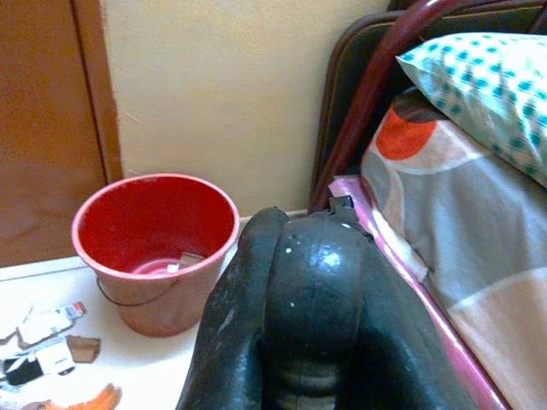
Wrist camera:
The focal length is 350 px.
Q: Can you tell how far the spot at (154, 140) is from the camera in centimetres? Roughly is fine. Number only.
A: 73
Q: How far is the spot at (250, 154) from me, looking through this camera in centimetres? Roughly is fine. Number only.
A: 83
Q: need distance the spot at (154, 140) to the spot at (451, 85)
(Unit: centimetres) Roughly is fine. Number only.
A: 56
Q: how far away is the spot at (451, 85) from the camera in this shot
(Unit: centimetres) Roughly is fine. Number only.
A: 55
